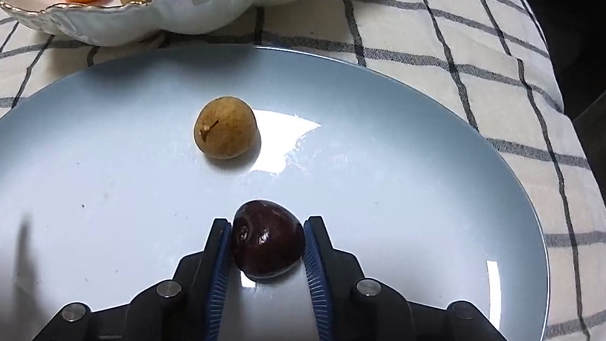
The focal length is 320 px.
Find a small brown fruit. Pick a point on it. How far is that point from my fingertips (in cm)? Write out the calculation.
Where the fingertips would meet: pixel (269, 231), depth ~ 12.9 cm
Small brown fruit: pixel (226, 128), depth ~ 12.9 cm
Ahead = object depth - fingertip depth = 12.9 - 12.9 = 0.0 cm
Right of the fingertips ~ -1.7 cm
Down from the fingertips ~ -4.2 cm
Straight-line distance = sqrt(ahead**2 + right**2 + down**2) = sqrt(0.0**2 + (-1.7)**2 + (-4.2)**2) = 4.5 cm
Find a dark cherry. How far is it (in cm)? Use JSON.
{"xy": [267, 239], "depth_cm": 10.8}
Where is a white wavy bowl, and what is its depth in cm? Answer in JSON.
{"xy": [210, 13], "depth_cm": 13.7}
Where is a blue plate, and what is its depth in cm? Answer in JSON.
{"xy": [393, 160], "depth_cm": 14.1}
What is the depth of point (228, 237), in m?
0.112
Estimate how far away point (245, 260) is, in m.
0.110
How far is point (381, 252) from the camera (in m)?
0.125
